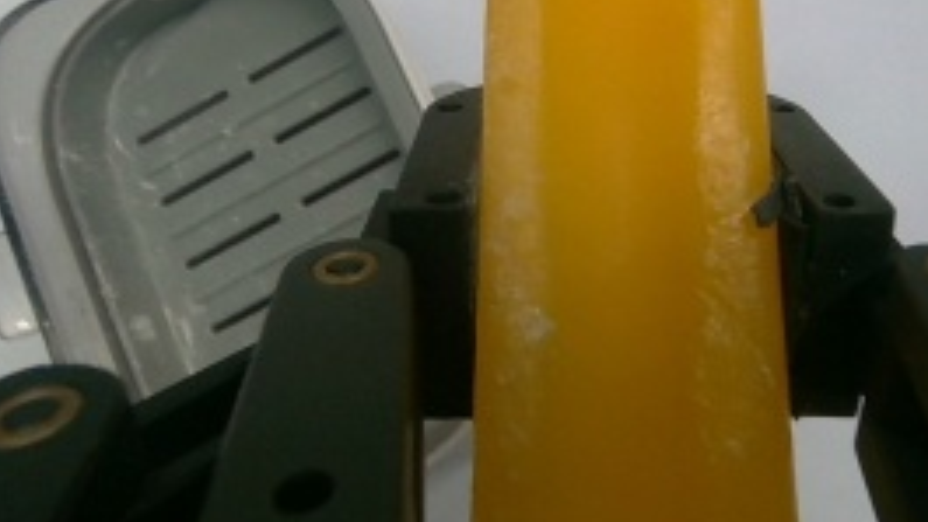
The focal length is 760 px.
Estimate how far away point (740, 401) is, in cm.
7.6
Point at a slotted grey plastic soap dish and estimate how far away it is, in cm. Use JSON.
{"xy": [201, 96], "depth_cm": 17.8}
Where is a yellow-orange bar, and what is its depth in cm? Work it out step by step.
Location: (628, 418)
Edges: (481, 178), (768, 178)
Apparent size = 768 - 481 = 287 px
Actual size ≈ 3.1 cm
Depth = focal length * actual size / apparent size = 760 * 3.1 / 287 = 8.2 cm
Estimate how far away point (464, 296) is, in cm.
8.3
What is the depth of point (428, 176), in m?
0.089
